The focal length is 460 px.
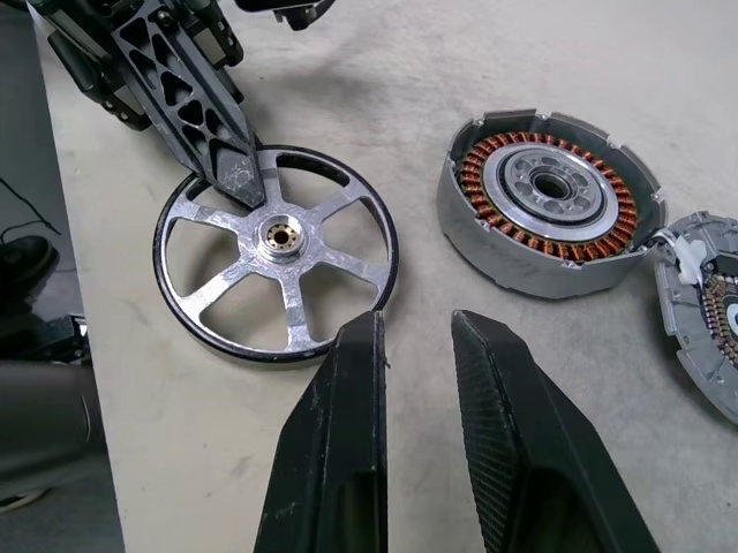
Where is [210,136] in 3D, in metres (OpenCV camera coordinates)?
(-0.039, -0.036, 0.116)

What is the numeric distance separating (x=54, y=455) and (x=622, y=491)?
342mm

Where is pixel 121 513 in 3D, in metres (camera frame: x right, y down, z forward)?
(-0.048, 0.047, 0.091)

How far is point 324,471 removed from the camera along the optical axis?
0.165ft

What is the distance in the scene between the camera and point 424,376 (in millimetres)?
78

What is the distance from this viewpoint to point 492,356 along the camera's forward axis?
64 millimetres

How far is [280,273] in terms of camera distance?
0.109 meters

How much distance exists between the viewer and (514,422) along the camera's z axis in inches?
2.17

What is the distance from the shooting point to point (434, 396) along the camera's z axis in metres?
0.073

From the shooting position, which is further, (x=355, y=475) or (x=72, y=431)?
(x=72, y=431)

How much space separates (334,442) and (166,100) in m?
0.103

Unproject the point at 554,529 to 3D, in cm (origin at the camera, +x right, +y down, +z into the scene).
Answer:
(2.1, 2.8, 4.9)

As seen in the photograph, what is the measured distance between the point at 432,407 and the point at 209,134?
0.088 metres

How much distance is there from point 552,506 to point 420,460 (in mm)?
19

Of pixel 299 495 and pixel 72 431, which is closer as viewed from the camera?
pixel 299 495

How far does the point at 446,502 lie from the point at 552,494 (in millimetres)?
16

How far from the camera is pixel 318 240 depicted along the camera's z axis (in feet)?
0.377

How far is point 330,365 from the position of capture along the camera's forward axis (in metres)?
0.066

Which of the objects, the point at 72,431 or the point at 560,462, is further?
the point at 72,431

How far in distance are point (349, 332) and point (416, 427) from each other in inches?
0.69

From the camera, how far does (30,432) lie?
0.897 ft
